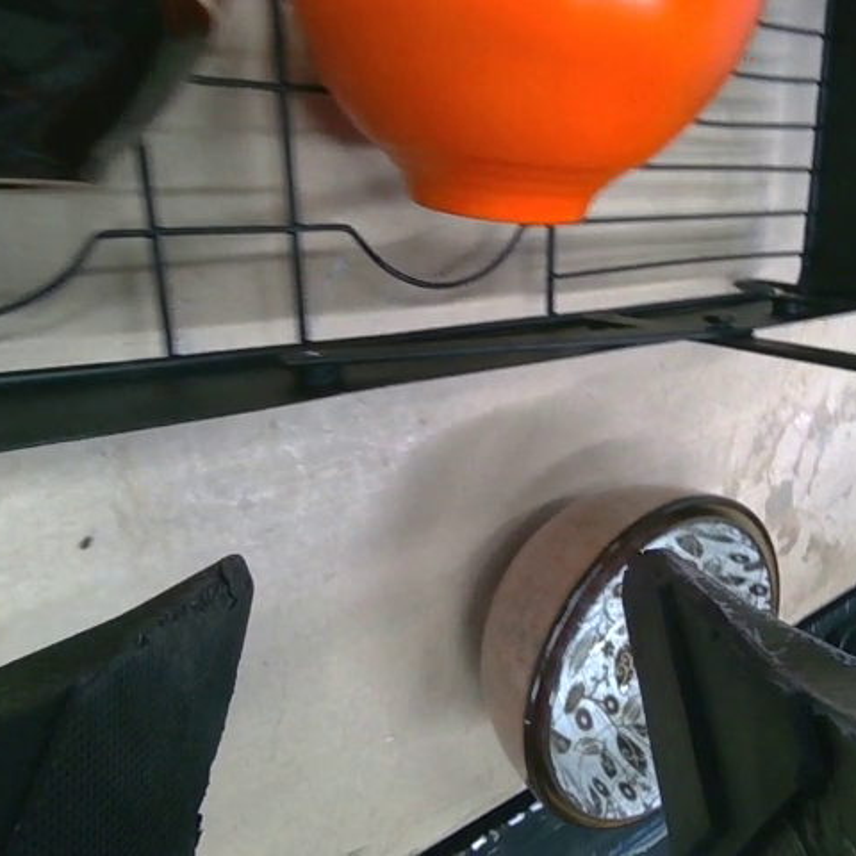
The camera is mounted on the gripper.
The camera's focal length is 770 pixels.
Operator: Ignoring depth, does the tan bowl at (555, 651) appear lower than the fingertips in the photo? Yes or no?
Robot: yes
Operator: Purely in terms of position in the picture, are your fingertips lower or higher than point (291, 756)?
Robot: higher
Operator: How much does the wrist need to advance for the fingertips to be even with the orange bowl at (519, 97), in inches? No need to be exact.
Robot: around 3 inches
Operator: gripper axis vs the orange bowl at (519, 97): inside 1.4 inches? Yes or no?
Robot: no
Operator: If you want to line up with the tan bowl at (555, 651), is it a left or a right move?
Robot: right
